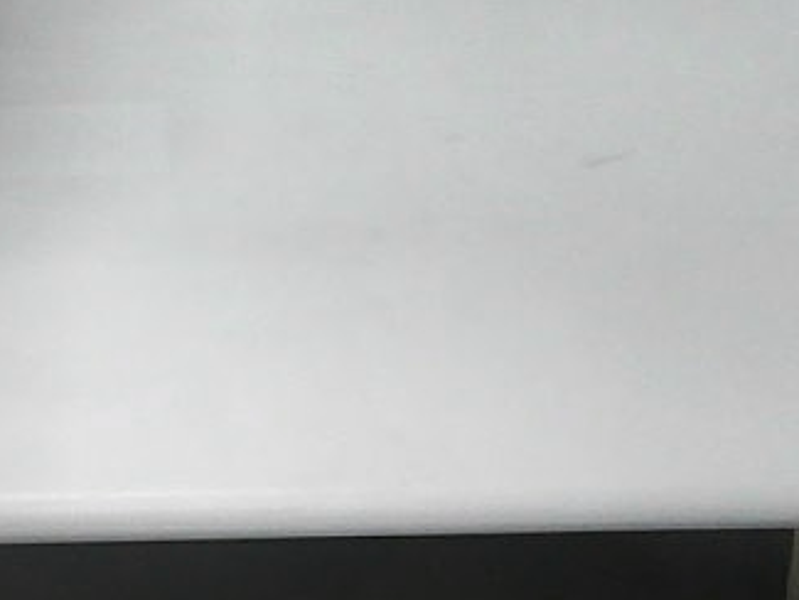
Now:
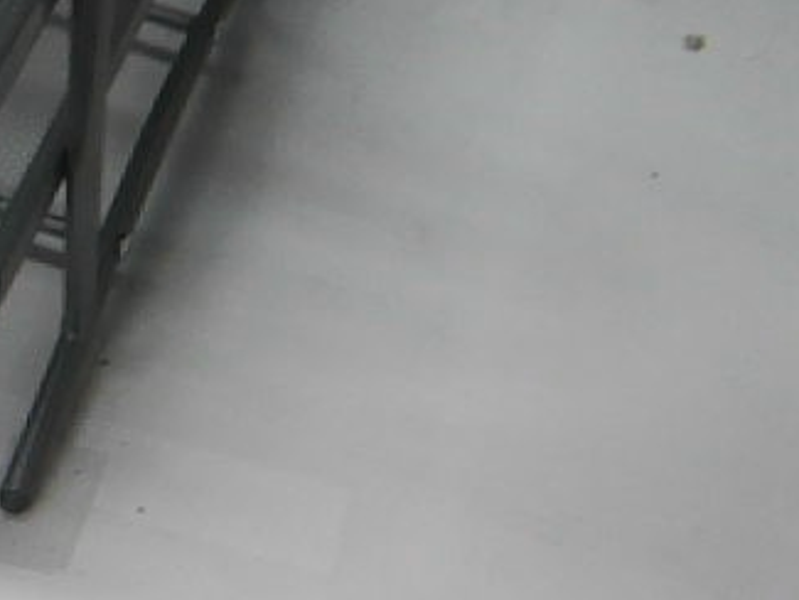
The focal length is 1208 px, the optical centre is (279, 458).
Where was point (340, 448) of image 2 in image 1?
[143, 71]
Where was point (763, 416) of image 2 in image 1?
out of view
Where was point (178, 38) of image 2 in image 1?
out of view
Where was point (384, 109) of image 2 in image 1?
out of view
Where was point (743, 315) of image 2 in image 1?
out of view
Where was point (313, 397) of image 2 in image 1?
[107, 36]
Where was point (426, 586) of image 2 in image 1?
[248, 155]
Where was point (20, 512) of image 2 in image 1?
out of view
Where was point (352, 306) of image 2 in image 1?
out of view
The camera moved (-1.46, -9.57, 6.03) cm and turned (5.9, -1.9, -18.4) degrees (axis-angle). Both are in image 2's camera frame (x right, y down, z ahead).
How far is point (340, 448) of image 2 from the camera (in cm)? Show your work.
Same point in image 1: (143, 71)
Lens distortion: small
With the camera's turn undone = (143, 71) rotated by (-5.9, 1.9, 18.4) degrees = (292, 187)
Shift in y = 187 − 448 = -261 px
Pixels from centre = 187 − 458 = -271 px
Depth = (focal length × move down − pixels from centre × move ahead) / shift = (1208 × (-9.57) − (-271) × 6.03) / (-261) = (-11560.56 − (-1634.13)) / (-261) = -9926.43 / (-261) = 38.0 cm
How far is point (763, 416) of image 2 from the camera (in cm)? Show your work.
Same point in image 1: out of view, so can't triangulate
Depth by eye ≈ 40.4 cm
